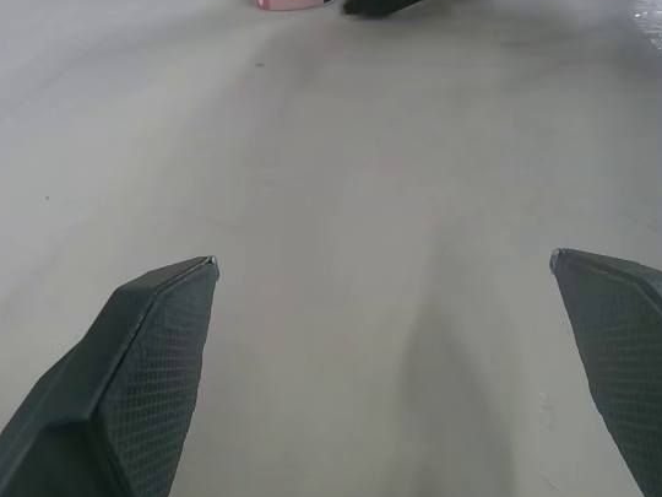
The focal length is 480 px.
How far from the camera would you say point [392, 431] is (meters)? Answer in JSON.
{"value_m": 0.119}

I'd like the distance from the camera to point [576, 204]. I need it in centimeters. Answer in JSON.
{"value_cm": 17.8}

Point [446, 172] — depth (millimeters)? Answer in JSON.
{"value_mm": 204}

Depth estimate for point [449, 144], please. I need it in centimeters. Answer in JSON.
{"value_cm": 22.2}

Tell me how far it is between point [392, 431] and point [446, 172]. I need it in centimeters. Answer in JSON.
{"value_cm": 12.1}

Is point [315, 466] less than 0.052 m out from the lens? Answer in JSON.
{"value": false}

